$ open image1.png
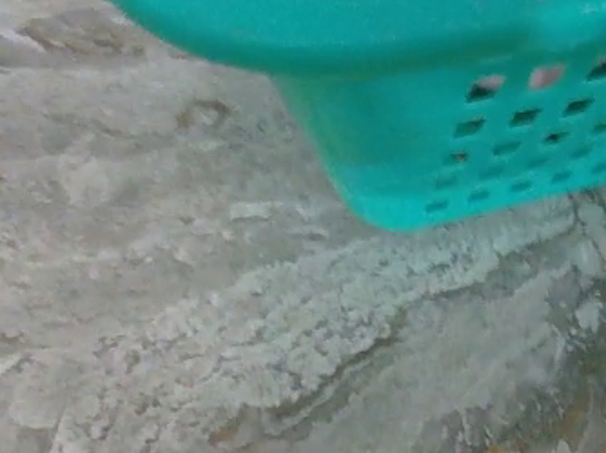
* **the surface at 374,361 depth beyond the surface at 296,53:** 87 millimeters
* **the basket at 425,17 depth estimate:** 78 millimeters
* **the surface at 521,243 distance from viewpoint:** 178 millimeters
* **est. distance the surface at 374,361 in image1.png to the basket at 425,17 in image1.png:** 104 millimeters
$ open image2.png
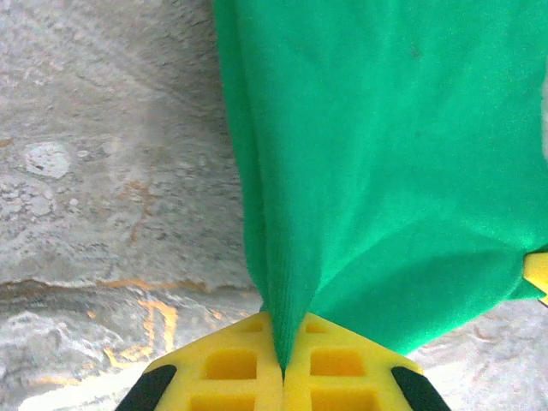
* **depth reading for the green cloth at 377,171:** 154 millimeters
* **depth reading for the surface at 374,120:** 149 millimeters
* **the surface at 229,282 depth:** 128 millimeters
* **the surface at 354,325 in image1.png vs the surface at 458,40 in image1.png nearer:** the surface at 458,40 in image1.png
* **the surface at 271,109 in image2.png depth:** 117 millimeters
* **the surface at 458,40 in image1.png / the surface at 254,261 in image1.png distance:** 113 millimeters
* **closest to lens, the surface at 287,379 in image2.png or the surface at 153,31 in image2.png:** the surface at 287,379 in image2.png
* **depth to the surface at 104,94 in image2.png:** 97 millimeters
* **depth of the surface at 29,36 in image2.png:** 86 millimeters
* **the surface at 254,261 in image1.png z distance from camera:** 183 millimeters
